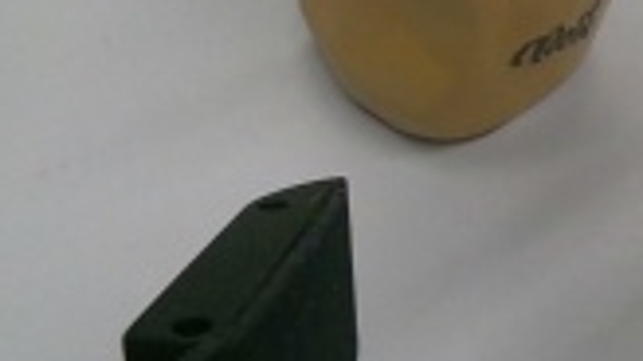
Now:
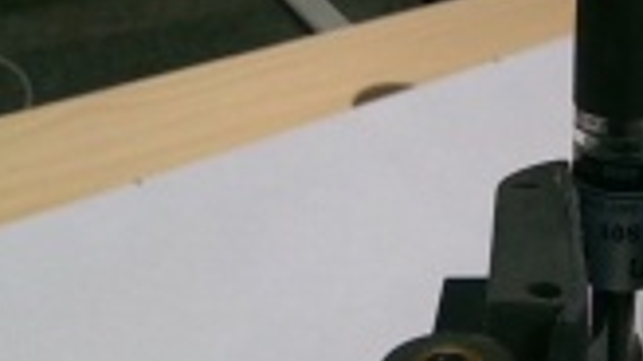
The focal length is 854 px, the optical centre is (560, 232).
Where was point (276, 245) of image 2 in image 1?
out of view
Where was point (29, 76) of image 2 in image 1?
out of view
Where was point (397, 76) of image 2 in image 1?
out of view
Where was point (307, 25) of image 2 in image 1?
out of view
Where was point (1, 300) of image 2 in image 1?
out of view
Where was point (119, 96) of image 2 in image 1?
out of view
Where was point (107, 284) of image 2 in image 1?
out of view
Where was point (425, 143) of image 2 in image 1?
out of view
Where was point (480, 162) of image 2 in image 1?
out of view
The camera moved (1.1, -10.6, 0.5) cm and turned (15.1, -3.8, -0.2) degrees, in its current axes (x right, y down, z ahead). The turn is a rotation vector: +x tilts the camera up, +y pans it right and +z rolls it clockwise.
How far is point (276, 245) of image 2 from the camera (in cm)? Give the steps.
Same point in image 1: out of view, so can't triangulate
Estimated depth ≈ 35.0 cm
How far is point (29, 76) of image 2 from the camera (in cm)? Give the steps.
Same point in image 1: out of view, so can't triangulate
Estimated depth ≈ 134.1 cm
